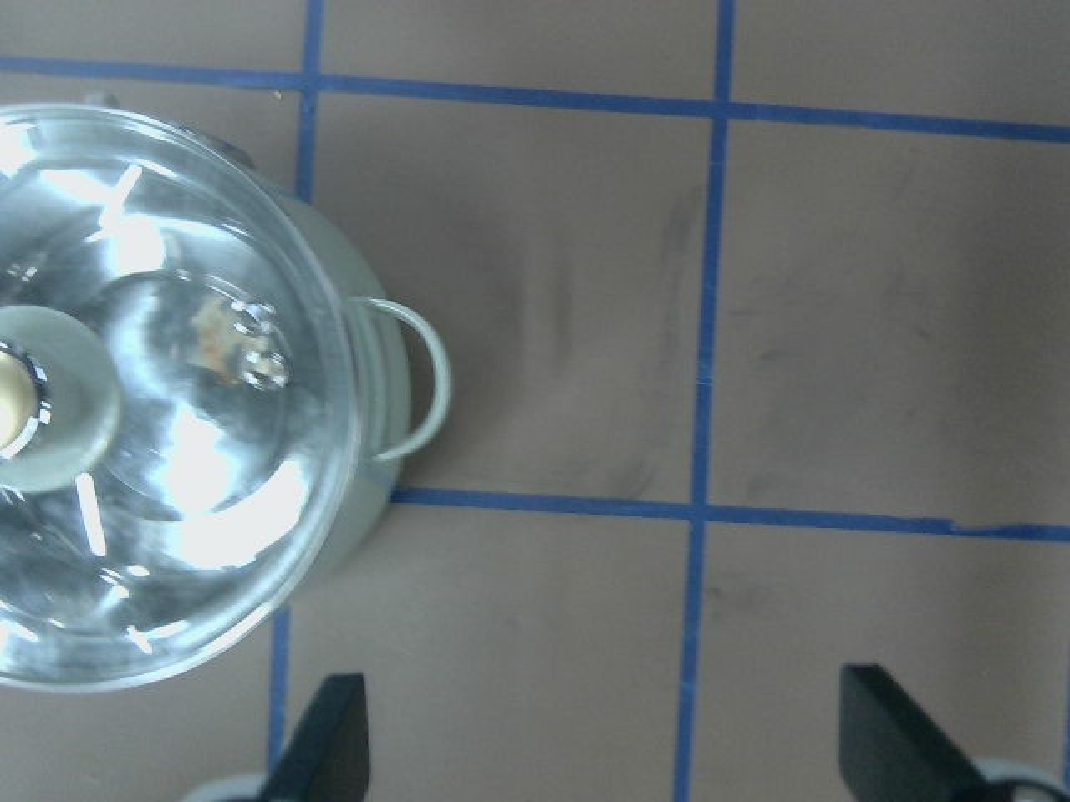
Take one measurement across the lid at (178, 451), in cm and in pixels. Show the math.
Physical size: about 23.9 cm
Opposite edges: (178, 129), (178, 670)
Apparent size = 670 - 129 = 541 px
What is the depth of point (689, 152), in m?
0.453
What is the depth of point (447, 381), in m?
0.395
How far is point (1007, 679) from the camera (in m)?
0.475
